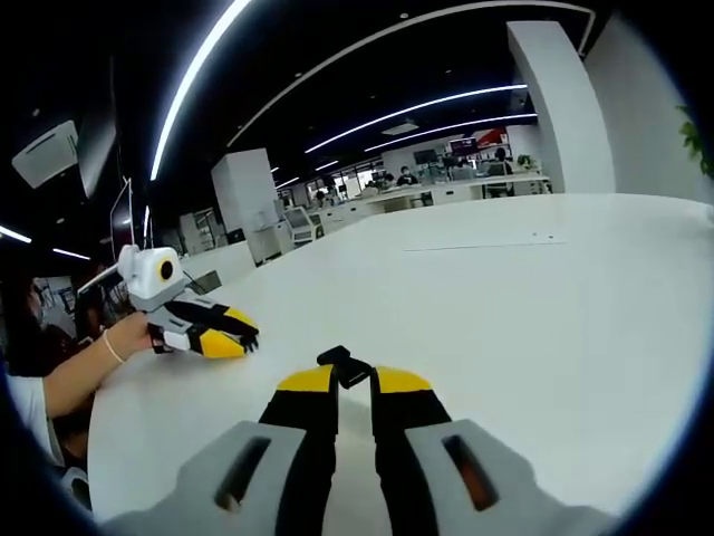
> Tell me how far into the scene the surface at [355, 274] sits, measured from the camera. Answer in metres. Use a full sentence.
The surface at [355, 274] is at a depth of 0.38 m.
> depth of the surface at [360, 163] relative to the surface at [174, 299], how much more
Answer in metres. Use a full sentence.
The depth gap between the surface at [174, 299] and the farther surface at [360, 163] is 4.90 m.
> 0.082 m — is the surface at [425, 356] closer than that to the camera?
No
